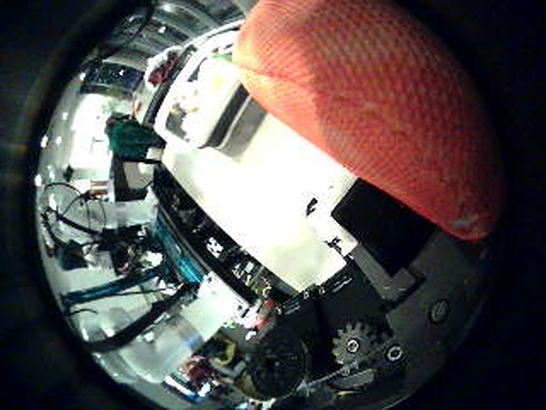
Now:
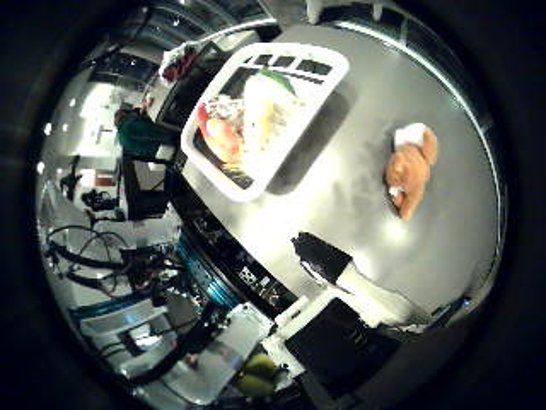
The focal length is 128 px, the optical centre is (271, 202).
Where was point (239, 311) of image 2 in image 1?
[206, 285]
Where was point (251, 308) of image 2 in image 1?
[215, 279]
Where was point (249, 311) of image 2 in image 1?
[214, 284]
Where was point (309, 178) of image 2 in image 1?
[260, 134]
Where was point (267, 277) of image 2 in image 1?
[250, 262]
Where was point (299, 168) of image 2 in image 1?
[251, 127]
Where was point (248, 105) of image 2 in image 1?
[201, 81]
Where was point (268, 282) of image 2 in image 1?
[253, 268]
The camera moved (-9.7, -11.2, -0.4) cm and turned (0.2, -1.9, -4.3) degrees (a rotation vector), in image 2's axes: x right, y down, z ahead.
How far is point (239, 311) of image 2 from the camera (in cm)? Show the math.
In image 1: (206, 285)
Lens distortion: too large to triangulate
Depth ≈ 31.6 cm
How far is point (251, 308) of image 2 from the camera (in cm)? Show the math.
In image 1: (215, 279)
Lens distortion: too large to triangulate
Depth ≈ 30.5 cm
